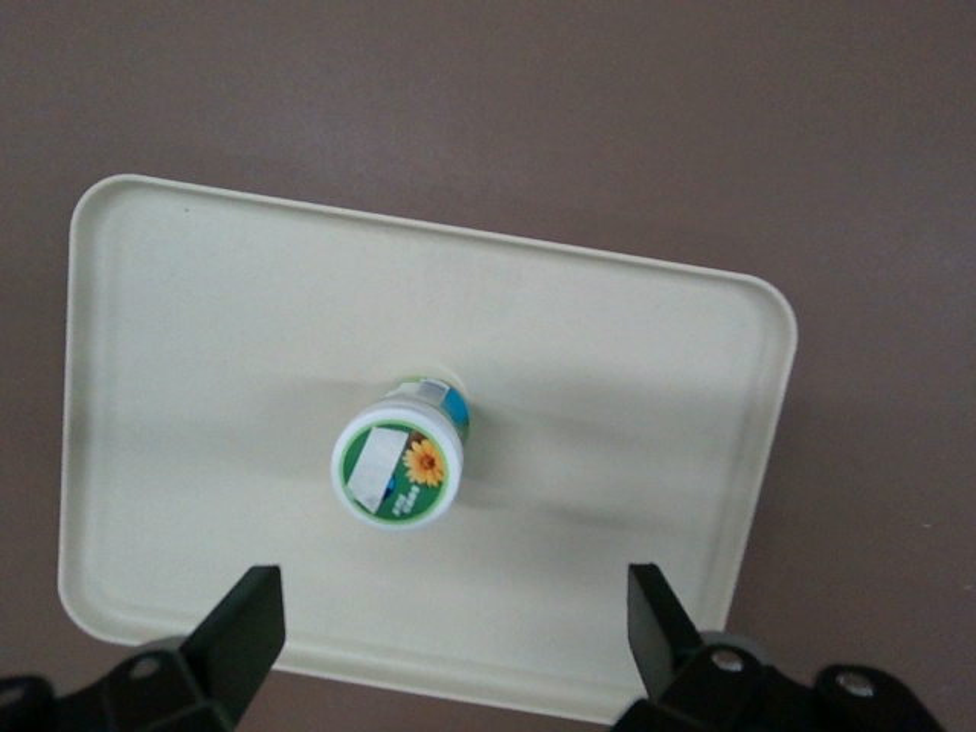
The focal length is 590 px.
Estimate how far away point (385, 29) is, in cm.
29.5
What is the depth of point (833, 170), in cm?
30.0
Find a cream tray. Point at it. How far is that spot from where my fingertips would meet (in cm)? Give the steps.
Where the fingertips would meet: pixel (458, 568), depth ≈ 15.5 cm
Cream tray: pixel (609, 382), depth ≈ 31.9 cm
Forward = object depth - fingertip depth = 31.9 - 15.5 = 16.4 cm
Right of the fingertips ≈ 7.2 cm
Down from the fingertips ≈ -4.5 cm
Distance = sqrt(forward^2 + right^2 + down^2) = sqrt(16.4^2 + 7.2^2 + (-4.5)^2) = 18.5 cm
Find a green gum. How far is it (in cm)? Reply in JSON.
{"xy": [397, 456], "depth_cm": 24.4}
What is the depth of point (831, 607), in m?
0.339
